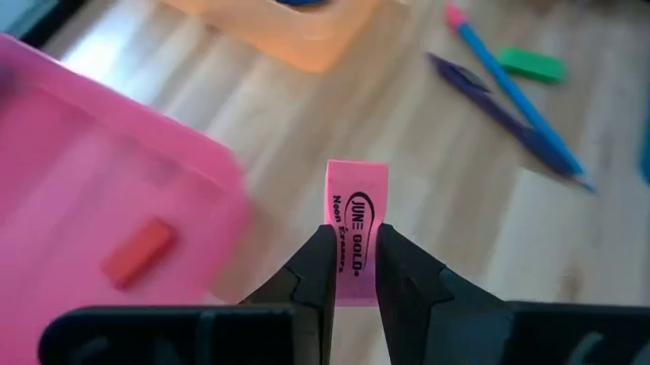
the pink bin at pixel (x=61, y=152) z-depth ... 25.2 cm
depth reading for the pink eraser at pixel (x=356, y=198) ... 10.2 cm
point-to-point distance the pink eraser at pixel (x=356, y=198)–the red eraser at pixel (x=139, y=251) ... 17.9 cm
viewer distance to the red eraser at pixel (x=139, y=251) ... 21.5 cm
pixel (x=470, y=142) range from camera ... 24.1 cm
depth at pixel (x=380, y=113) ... 25.3 cm
